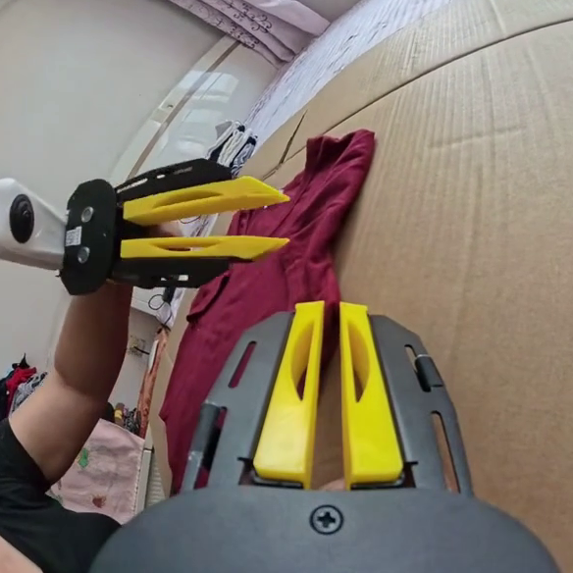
Report the depth value at pixel x=104, y=477. Report lengths in centimetres.
339.1 centimetres.
Where along the depth axis is pixel x=339, y=196, counting from the camera? Report lengths in centimetres.
85.9 centimetres.
Find the distance between pixel x=238, y=290 and the camera. Report lengths in centimetres.
132.7 centimetres.
Estimate depth: pixel x=399, y=234. Report lengths in centimetres.
62.3 centimetres.
Let me know whether pixel x=442, y=124 is farther from the camera than 130 centimetres. Return a boolean.
False
what is distance of pixel x=550, y=405 to the camera
Report lengths in centimetres.
23.3 centimetres.
